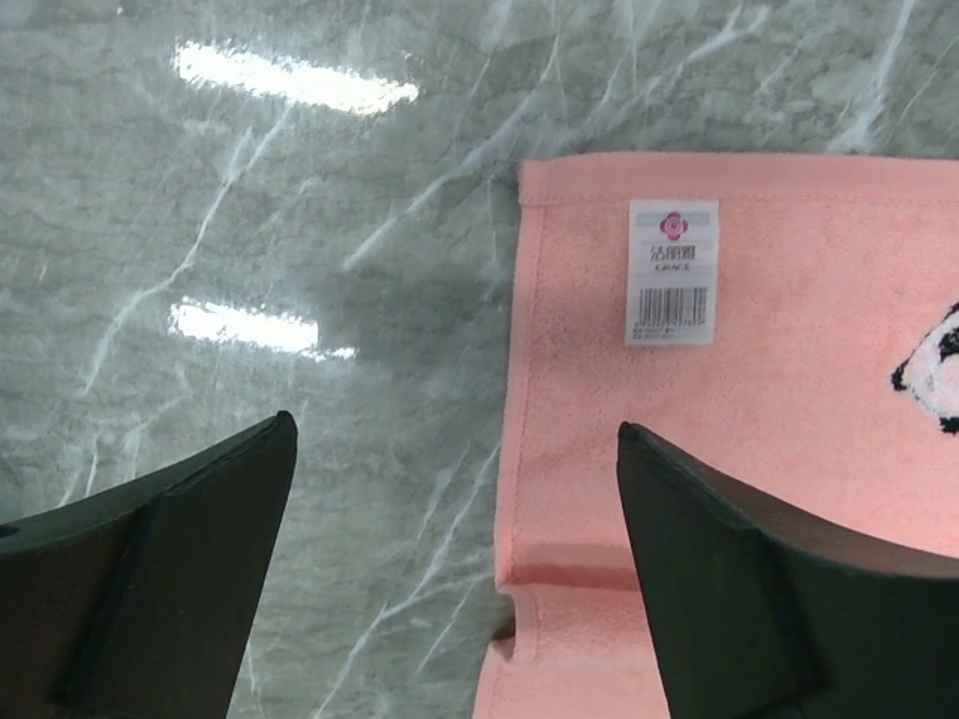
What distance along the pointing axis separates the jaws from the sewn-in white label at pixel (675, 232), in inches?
3.1 in

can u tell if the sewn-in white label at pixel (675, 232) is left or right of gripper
right

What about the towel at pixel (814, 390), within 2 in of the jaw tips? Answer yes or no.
no

